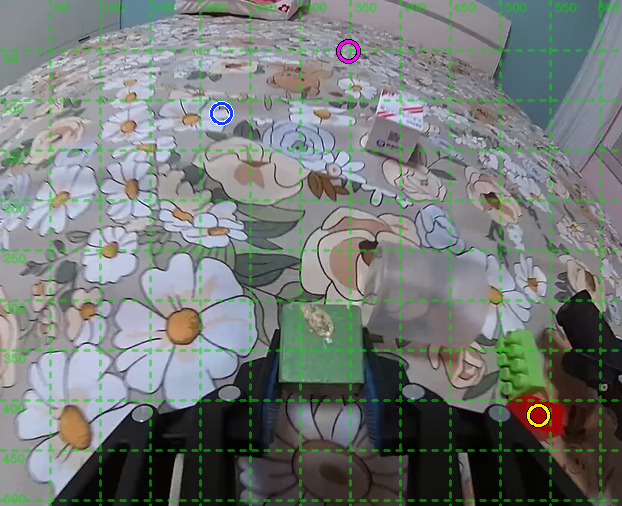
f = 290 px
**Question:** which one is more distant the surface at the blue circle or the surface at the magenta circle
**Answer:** The more distant is the surface at the magenta circle.

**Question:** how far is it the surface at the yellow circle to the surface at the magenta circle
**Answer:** 87.2 cm

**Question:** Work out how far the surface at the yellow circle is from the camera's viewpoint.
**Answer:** The surface at the yellow circle sits about 10.7 cm away.

